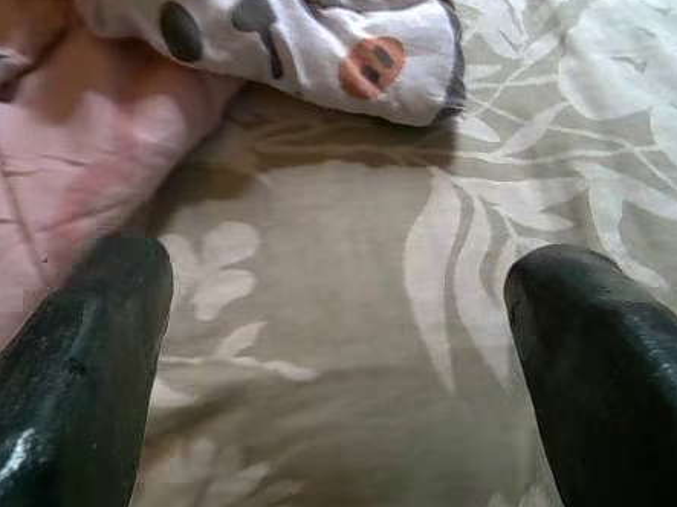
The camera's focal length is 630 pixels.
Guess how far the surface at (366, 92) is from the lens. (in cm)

24.9

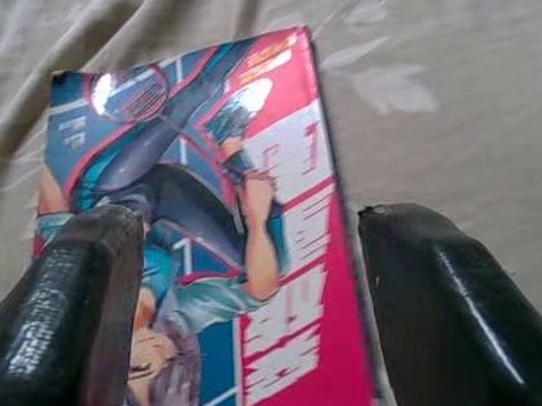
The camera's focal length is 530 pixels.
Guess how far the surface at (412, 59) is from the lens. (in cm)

26.0

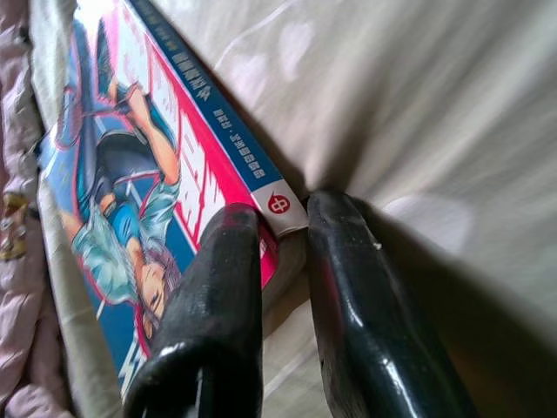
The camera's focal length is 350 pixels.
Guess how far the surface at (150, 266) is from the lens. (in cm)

16.5

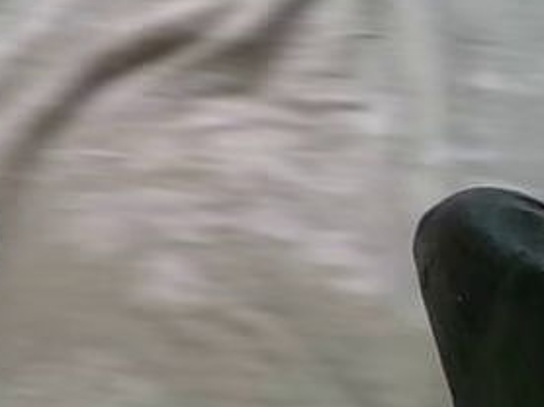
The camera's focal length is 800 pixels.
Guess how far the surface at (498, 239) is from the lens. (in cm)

8.6

